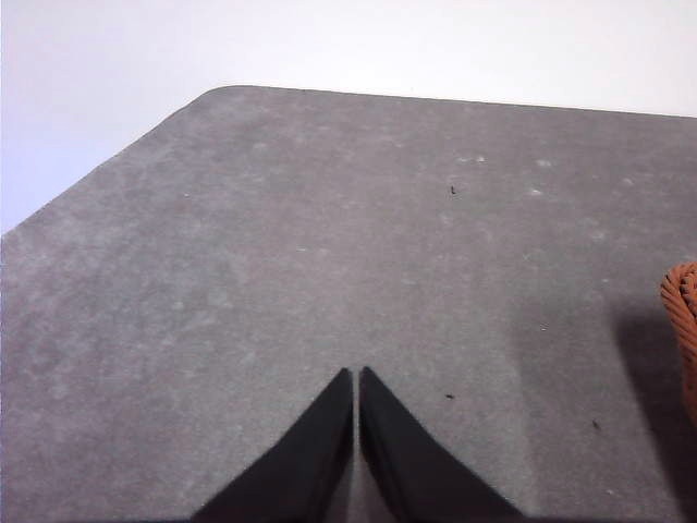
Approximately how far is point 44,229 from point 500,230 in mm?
370

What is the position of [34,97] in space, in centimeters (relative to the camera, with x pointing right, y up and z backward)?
(-51.0, 25.4, -77.1)

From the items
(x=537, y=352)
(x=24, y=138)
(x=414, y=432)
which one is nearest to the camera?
(x=414, y=432)

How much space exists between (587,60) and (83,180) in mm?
622

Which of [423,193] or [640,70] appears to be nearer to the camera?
[423,193]

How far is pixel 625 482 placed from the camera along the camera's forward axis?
23.2 centimetres

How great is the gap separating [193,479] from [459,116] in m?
0.560

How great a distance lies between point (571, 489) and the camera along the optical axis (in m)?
0.228

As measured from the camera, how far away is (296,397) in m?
0.267

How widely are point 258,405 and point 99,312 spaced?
5.26 inches

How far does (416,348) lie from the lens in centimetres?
30.0

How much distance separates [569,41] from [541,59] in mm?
38

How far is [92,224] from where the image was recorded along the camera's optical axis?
1.322 feet

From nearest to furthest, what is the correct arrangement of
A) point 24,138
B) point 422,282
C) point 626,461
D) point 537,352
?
point 626,461 → point 537,352 → point 422,282 → point 24,138

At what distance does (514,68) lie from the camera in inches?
26.60

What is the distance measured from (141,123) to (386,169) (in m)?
0.474

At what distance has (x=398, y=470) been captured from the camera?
0.261ft

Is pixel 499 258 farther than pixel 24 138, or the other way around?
pixel 24 138

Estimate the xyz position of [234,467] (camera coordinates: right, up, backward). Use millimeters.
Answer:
(-60, -97, -232)

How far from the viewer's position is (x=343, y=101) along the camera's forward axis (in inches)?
27.46

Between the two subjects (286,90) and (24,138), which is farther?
(24,138)

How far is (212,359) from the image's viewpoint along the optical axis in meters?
0.288

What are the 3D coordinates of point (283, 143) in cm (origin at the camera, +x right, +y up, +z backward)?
(-8.9, 13.3, -56.1)
